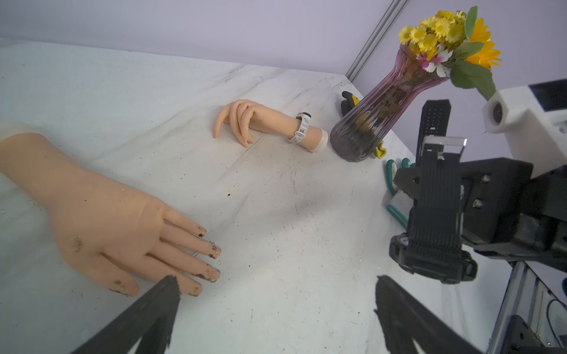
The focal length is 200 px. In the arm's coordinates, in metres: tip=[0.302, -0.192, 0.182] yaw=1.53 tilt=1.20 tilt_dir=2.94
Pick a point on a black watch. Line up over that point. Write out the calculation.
Black watch: pixel (435, 214)
Going straight down, the gripper lands at: (221, 323)
Gap right in the image ≈ 0.139 m
Gap up in the image ≈ 0.061 m
Image right, in the arm's axes = (cos(yaw), sin(yaw)) = (cos(1.53), sin(1.53)) = (0.041, 0.999)
Image up, in the arm's axes = (-sin(yaw), cos(yaw)) = (-0.999, 0.041)
Move = gap right × image right + gap up × image up = 0.139 × (0.041, 0.999) + 0.061 × (-0.999, 0.041) = (-0.055, 0.141) m
Goal = tip + move = (0.302, -0.192) + (-0.055, 0.141) = (0.247, -0.051) m
Distance to move = √((-0.055)² + 0.141²) = 0.151 m
Lined up to begin with (within 0.02 m)? 0.151 ≥ 0.02, so no
